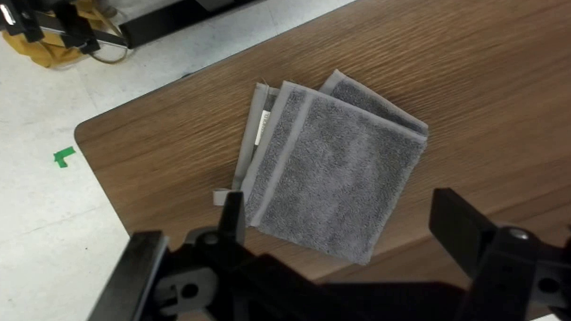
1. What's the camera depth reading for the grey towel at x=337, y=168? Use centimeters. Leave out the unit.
36.5
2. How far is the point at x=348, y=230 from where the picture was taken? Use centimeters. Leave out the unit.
38.2
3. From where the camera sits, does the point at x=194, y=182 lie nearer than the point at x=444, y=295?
No
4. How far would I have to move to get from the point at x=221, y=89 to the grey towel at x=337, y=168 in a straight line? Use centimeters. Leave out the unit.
15.1
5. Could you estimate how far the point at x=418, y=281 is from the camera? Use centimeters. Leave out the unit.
41.2
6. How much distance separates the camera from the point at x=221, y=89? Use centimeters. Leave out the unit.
37.4
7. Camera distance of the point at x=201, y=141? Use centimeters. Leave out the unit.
38.8
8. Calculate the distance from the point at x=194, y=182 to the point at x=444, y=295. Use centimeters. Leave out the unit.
34.1
